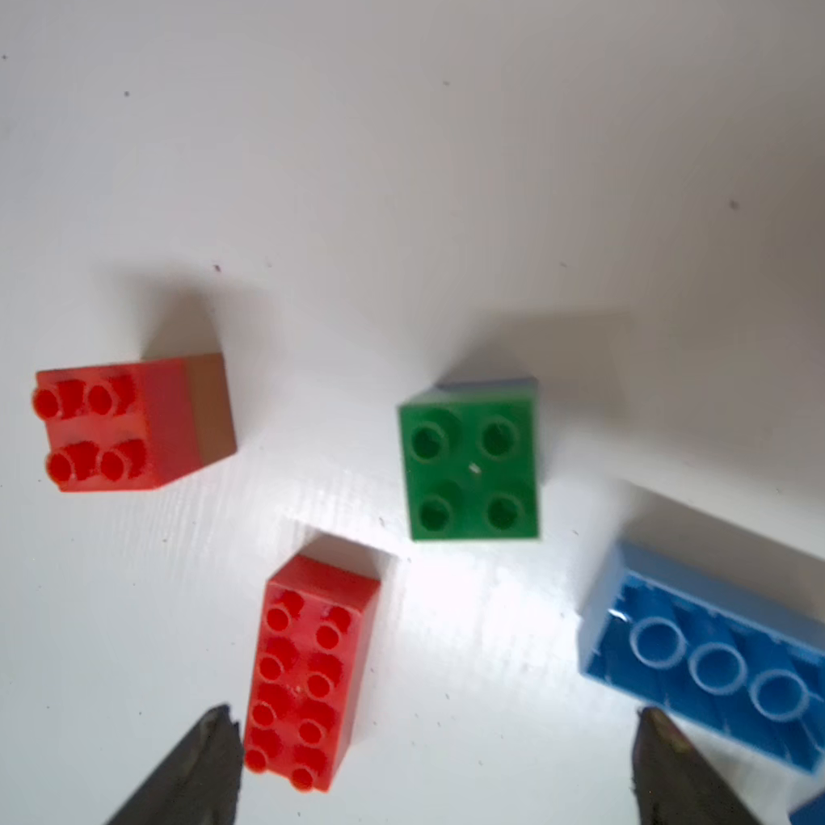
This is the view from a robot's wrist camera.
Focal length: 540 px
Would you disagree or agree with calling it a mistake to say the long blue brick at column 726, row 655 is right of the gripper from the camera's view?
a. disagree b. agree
a
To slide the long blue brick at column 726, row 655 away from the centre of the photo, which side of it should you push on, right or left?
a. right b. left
b
